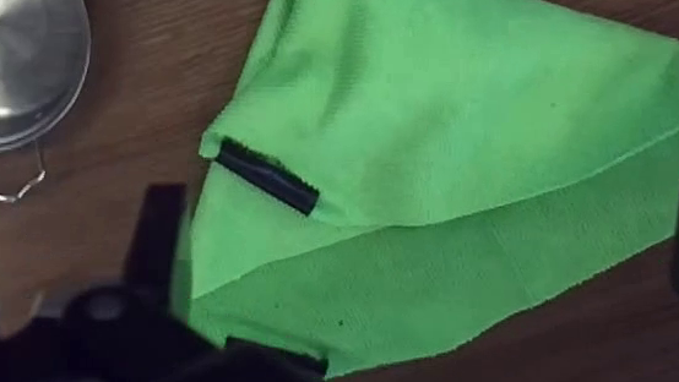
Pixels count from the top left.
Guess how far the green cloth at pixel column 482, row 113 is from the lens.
About 36.1 centimetres

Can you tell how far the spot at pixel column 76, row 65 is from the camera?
About 37.0 centimetres

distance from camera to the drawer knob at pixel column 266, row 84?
Not in this picture

